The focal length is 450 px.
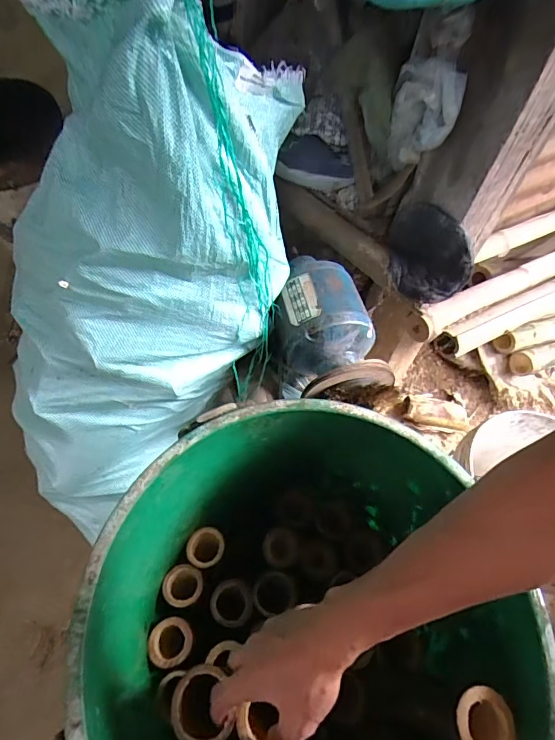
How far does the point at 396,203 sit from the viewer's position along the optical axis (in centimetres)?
80.6

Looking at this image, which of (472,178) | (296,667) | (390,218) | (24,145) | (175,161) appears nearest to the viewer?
(296,667)

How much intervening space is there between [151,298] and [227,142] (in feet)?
0.738

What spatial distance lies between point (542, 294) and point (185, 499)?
814 millimetres

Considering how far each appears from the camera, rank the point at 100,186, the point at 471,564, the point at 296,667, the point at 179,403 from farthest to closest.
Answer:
the point at 179,403 > the point at 100,186 > the point at 296,667 > the point at 471,564

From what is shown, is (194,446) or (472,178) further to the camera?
(472,178)

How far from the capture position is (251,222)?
0.545 metres

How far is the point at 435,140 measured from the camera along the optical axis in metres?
0.635

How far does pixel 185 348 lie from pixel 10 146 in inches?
29.25

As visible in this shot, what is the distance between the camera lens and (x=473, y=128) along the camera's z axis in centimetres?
58.7

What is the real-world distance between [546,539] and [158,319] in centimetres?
50.3

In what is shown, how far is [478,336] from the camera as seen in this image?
85.3 cm

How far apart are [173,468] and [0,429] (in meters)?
0.721

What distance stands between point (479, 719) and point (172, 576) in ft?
1.462

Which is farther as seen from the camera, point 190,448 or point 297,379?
point 297,379

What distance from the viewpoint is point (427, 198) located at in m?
0.712

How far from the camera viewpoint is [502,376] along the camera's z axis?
1.208 meters

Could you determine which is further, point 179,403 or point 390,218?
point 390,218

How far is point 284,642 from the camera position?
383 mm

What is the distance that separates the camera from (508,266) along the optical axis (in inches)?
48.66

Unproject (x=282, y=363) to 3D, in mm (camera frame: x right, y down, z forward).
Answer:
(8, -13, 779)

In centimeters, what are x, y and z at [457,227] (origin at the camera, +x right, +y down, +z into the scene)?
(28.2, -22.3, 68.3)

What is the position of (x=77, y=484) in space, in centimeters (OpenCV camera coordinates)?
(-33.2, 18.8, 75.2)
